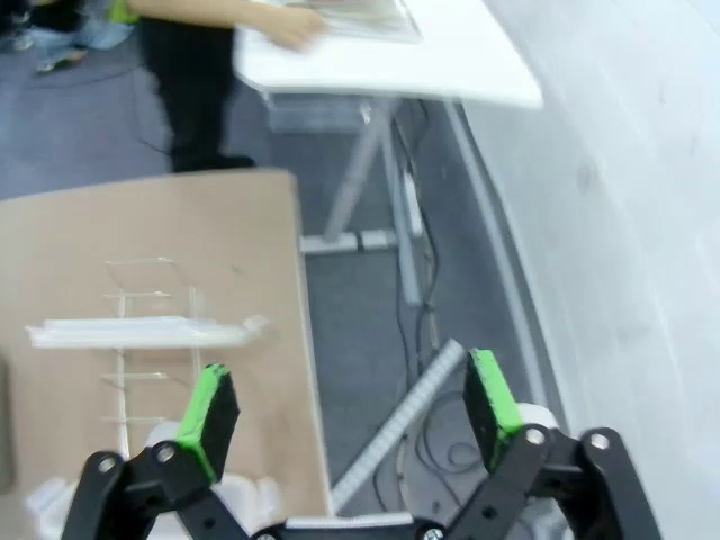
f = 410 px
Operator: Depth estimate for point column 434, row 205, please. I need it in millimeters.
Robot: 1631 millimeters
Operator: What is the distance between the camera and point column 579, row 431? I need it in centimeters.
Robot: 123.8 centimeters
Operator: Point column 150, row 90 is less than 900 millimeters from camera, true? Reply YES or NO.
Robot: NO
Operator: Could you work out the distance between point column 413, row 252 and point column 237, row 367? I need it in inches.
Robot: 45.9 inches
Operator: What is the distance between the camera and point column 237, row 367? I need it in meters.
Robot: 0.419 meters
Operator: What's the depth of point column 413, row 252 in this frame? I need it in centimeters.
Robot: 152.1 centimeters
